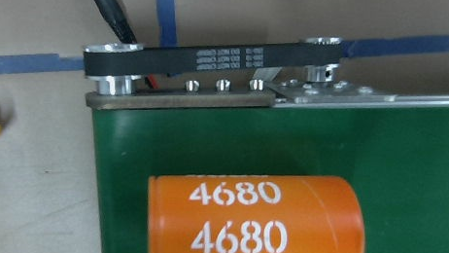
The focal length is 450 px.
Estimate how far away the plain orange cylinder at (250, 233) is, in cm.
16.7
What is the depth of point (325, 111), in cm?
19.6
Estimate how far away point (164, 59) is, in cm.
19.3
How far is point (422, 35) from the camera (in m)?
0.263
